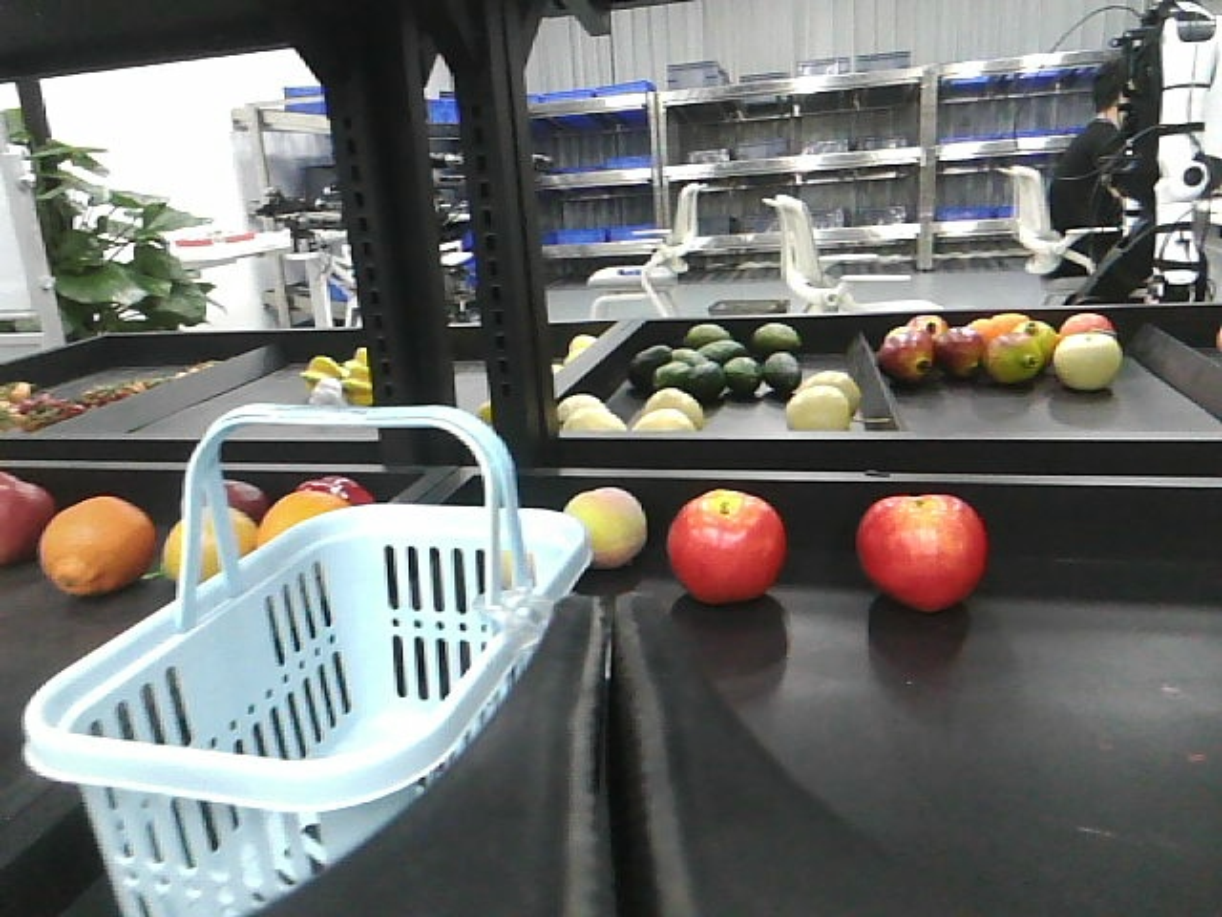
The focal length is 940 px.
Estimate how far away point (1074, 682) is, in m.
0.642
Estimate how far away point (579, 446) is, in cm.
102.2
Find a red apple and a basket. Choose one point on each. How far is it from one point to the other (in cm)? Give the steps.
Red apple: at (905, 354), depth ~ 137.7 cm
Basket: at (270, 717), depth ~ 56.8 cm
Difference in the image plane ~ 69.8 cm
Depth difference = 137.7 - 56.8 = 80.9 cm
Distance = sqrt(difference in the image plane**2 + depth difference**2) = sqrt(69.8**2 + 80.9**2) = 106.8 cm
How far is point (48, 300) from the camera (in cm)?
193.6
